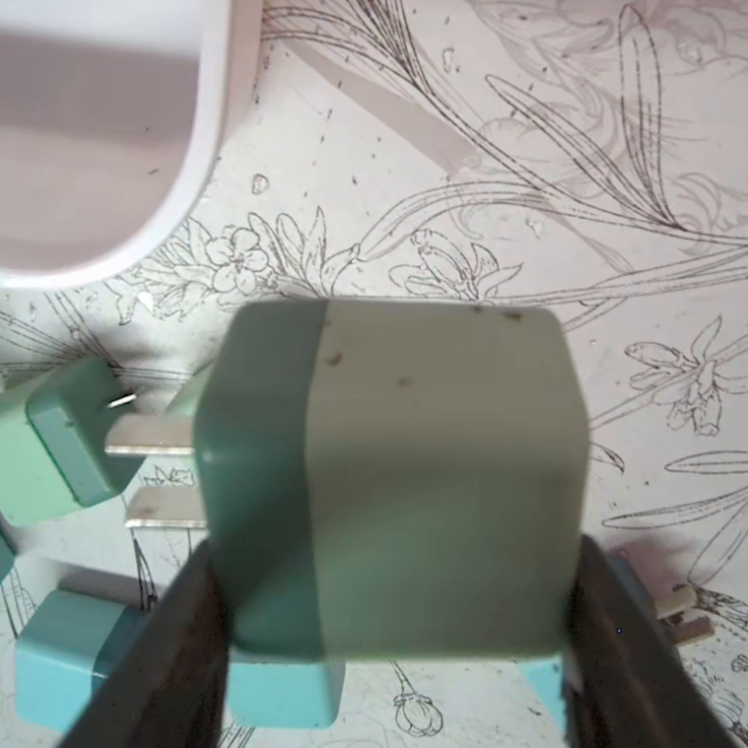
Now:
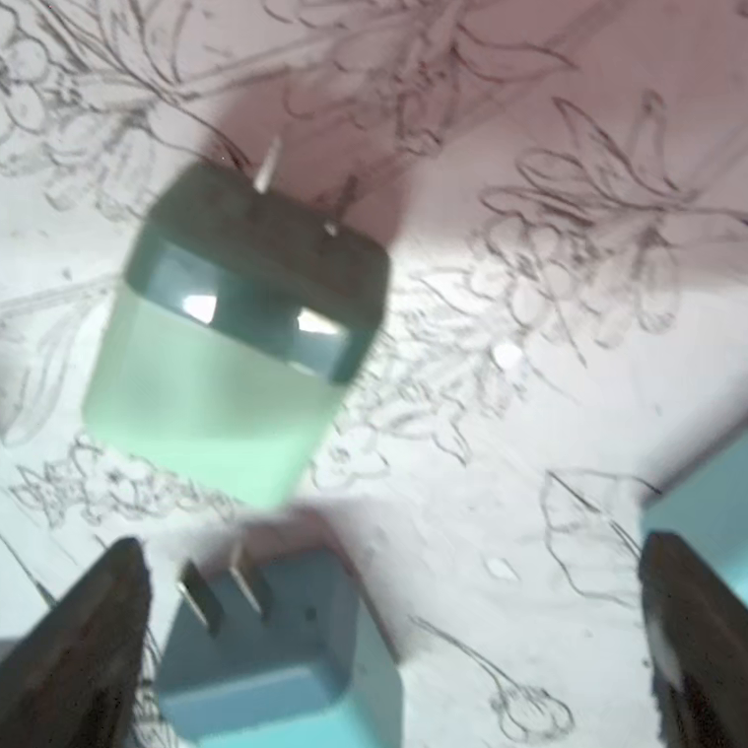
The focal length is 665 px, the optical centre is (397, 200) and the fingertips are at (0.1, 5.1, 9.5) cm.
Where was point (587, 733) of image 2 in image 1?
[449, 737]
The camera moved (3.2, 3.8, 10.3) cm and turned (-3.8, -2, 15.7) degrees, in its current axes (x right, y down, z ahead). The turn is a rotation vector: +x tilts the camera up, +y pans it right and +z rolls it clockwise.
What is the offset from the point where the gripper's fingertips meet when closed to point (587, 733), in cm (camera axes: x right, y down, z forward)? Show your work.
Match in image 1: (449, 737)
Lens distortion: small, but non-square pixels can throw off triangulation
Depth ≈ 17.5 cm
Right of the camera ≈ 5.0 cm
Down from the camera ≈ 13.1 cm
Offset = (right, down, depth) - fingertips = (5.0, 13.1, 17.5) - (0.1, 5.1, 9.5) = (4.9, 8.0, 8.0) cm
Between the fingers? no
